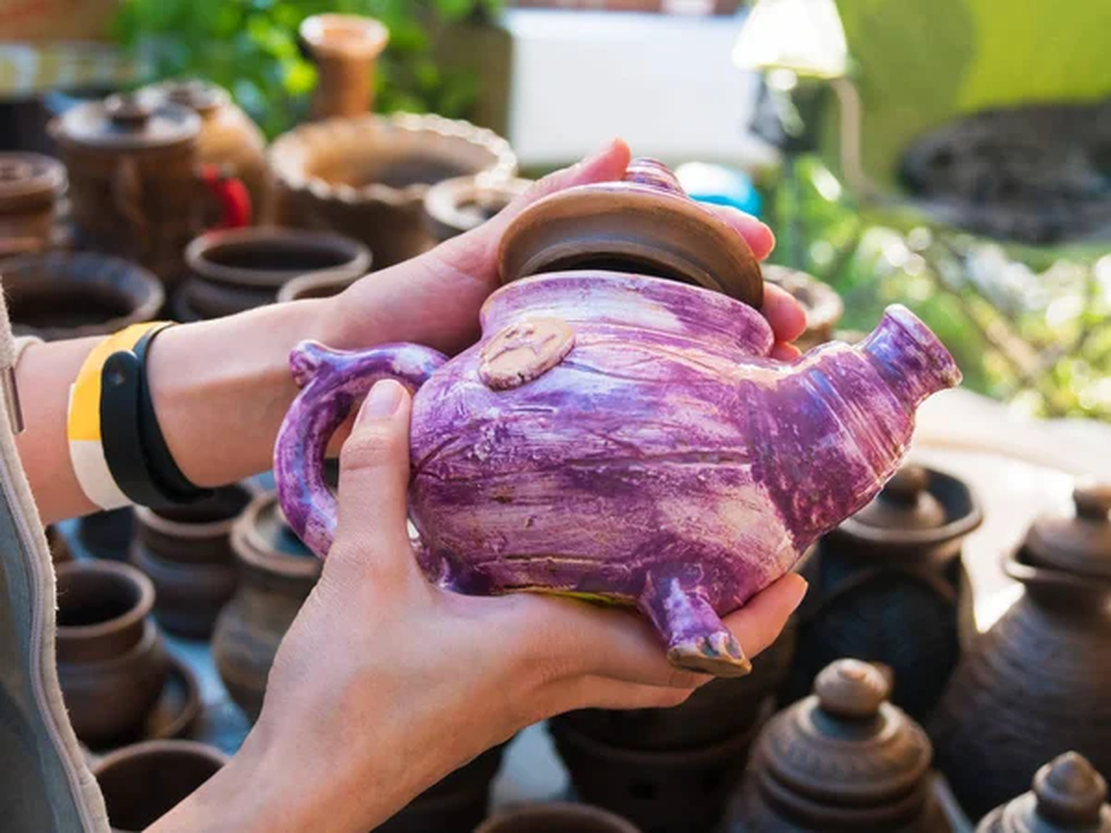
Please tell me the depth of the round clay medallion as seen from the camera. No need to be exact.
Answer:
67 cm
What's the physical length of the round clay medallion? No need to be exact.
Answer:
3 cm
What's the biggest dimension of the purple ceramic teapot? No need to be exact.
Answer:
22 cm
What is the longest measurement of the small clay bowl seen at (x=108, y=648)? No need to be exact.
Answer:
8 cm
